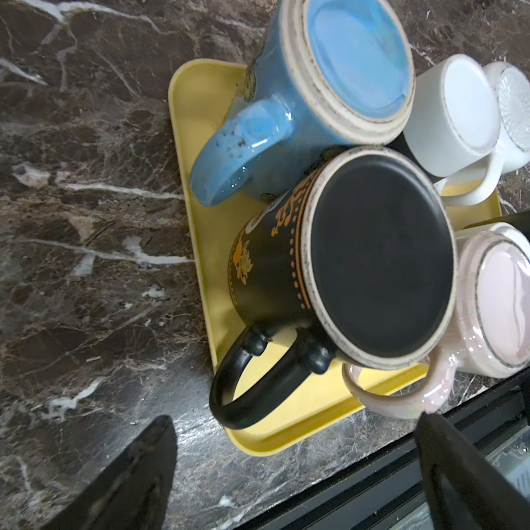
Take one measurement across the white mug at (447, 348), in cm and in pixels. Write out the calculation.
Real span ≈ 13.0 cm
Edges: (390, 416), (526, 257)
Span in pixels = √((526 − 390)² + (416 − 257)²) = 209 px
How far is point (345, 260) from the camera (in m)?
0.137
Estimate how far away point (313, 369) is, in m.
0.138
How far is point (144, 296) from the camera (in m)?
0.195
